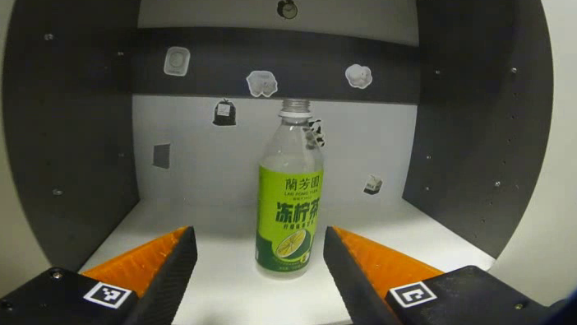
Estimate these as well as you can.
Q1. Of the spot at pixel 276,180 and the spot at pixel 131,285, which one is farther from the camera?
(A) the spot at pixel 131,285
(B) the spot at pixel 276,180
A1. (B) the spot at pixel 276,180

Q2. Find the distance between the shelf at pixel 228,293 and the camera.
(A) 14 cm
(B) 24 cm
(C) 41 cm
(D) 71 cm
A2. (B) 24 cm

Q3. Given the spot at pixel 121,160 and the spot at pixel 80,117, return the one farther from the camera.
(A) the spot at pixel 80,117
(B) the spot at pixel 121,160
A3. (B) the spot at pixel 121,160

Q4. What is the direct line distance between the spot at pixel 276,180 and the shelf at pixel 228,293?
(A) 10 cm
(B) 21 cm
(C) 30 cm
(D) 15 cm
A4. (D) 15 cm

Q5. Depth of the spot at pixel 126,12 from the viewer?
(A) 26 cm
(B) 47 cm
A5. (A) 26 cm

